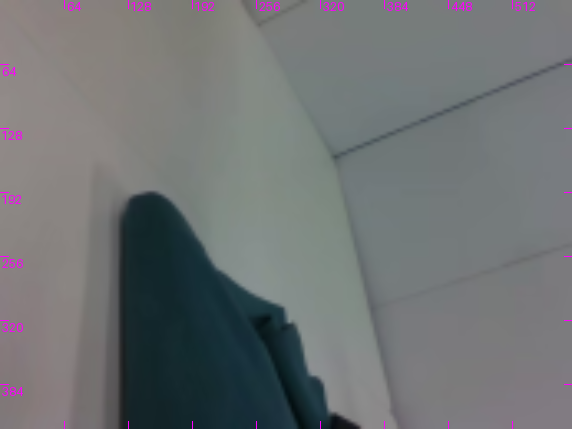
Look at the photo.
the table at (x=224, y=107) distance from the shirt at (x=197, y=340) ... 14in
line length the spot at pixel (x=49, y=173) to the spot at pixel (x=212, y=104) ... 12in
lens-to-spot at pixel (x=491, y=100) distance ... 42in
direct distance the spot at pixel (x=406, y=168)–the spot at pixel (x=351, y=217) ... 6in
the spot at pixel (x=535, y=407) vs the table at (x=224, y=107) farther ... The spot at pixel (x=535, y=407)
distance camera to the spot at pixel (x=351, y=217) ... 44in
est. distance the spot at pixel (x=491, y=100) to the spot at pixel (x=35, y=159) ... 38in
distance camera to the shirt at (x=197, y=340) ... 12in
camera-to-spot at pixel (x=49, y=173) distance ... 11in
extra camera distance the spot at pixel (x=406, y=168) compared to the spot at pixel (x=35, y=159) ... 32in
